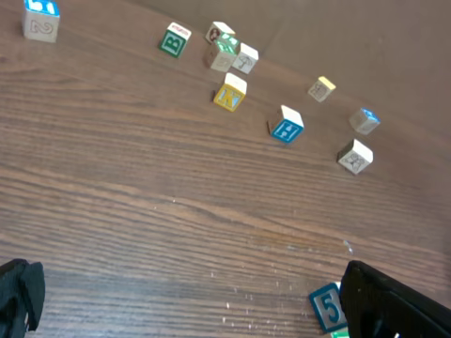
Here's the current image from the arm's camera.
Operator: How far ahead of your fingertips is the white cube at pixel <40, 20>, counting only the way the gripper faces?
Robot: roughly 26.4 cm
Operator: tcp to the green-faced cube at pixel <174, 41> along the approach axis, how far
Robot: roughly 36.9 cm
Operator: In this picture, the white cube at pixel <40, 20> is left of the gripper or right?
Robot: left
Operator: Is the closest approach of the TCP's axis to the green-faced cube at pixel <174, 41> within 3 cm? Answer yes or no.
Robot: no
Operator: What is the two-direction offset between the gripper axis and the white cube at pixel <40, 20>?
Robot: 13.8 cm to the left, 7.4 cm up
